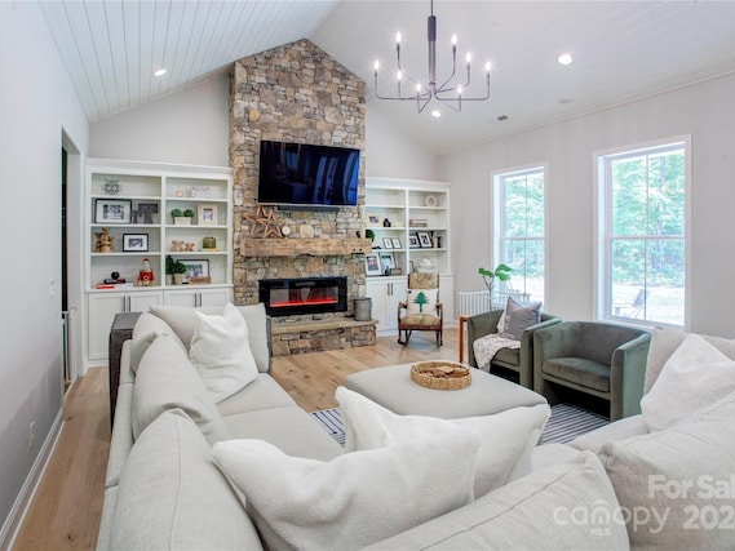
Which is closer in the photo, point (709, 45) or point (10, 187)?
point (10, 187)

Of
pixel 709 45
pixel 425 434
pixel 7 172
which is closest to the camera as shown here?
pixel 425 434

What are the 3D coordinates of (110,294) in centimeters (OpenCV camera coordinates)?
(-280, 21, 510)

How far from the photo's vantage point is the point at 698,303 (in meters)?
4.24

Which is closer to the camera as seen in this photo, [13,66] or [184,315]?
[13,66]

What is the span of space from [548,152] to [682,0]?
2.26 m

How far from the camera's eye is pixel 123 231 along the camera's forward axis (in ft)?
18.2

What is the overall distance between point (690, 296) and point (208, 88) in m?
5.82

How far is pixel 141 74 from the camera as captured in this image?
4.55 metres

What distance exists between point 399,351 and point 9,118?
4.47 metres

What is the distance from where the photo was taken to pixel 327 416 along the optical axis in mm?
3621

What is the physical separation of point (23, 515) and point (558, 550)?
105 inches

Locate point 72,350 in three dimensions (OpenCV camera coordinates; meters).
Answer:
(-2.85, 0.73, 4.54)

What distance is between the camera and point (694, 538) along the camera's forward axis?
0.90 metres

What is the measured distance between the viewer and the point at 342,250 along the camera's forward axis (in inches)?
241

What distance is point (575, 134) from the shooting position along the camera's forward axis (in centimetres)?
535

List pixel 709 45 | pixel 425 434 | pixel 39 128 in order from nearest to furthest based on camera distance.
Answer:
pixel 425 434
pixel 39 128
pixel 709 45

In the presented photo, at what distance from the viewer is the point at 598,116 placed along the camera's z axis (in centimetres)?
508

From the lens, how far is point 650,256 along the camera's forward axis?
15.5ft

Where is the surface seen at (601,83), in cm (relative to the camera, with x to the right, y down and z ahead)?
(233, -192, 467)

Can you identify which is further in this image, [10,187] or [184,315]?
[184,315]

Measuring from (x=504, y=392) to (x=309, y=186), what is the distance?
396 centimetres

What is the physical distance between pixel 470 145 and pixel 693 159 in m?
3.12
